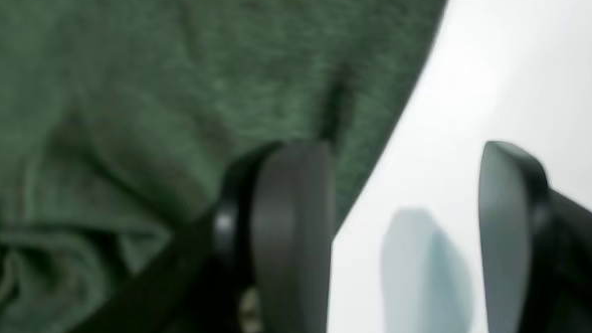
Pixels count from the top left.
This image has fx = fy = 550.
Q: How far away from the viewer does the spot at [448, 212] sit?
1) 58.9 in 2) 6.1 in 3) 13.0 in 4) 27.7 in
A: 2
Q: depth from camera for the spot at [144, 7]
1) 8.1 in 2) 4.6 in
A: 1
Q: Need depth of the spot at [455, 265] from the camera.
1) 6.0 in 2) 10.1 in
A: 1
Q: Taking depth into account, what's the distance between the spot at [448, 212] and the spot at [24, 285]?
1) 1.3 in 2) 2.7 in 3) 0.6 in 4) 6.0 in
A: 4
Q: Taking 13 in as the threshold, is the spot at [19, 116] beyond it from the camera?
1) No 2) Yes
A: 1
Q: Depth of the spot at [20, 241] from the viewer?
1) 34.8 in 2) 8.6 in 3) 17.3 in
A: 2
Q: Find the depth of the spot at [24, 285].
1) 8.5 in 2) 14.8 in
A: 1
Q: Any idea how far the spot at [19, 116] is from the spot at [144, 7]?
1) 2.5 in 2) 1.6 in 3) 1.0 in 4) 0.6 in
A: 1
